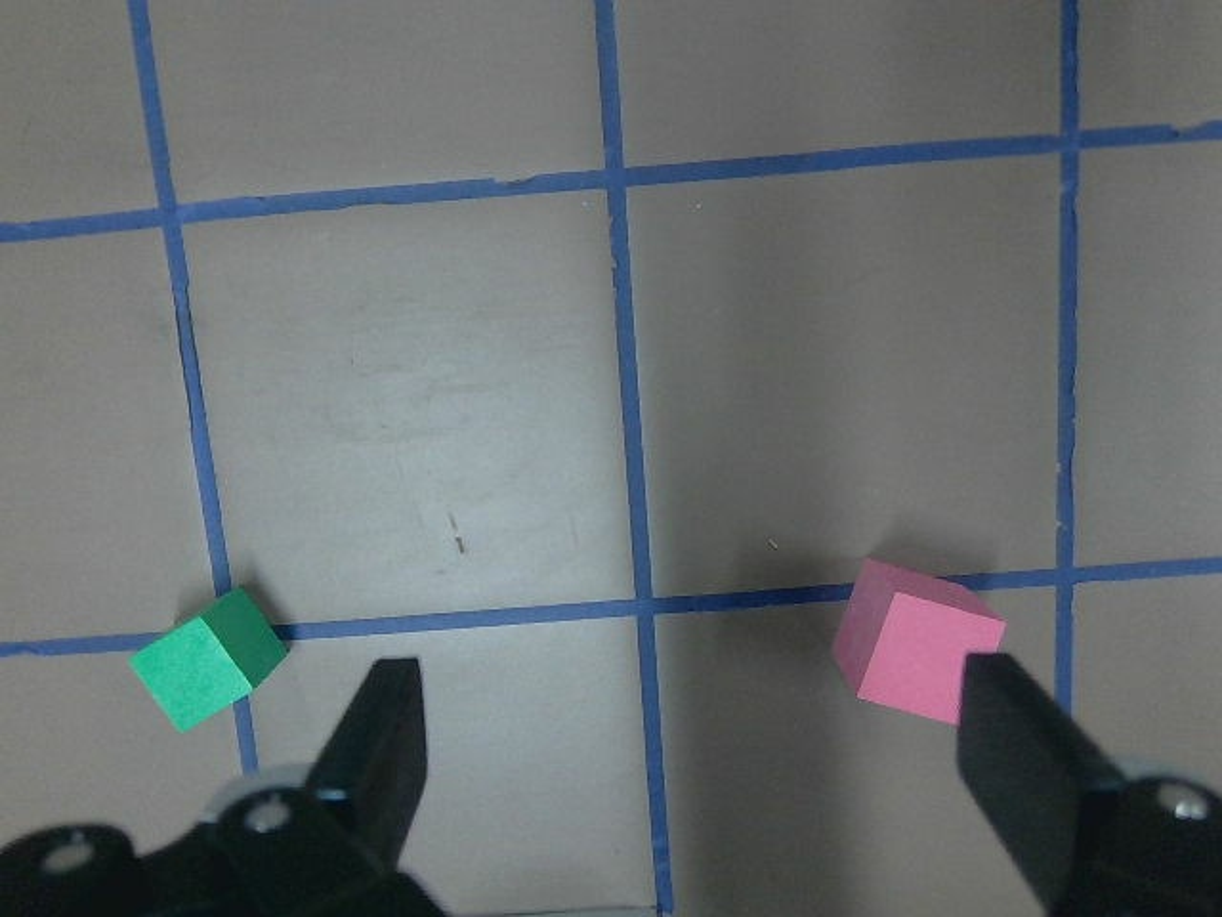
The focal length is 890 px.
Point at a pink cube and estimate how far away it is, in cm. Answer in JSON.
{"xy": [917, 640], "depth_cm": 44.6}
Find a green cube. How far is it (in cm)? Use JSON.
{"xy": [207, 660], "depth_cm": 46.0}
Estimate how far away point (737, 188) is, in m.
0.47
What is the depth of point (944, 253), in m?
0.47
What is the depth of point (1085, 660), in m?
0.51
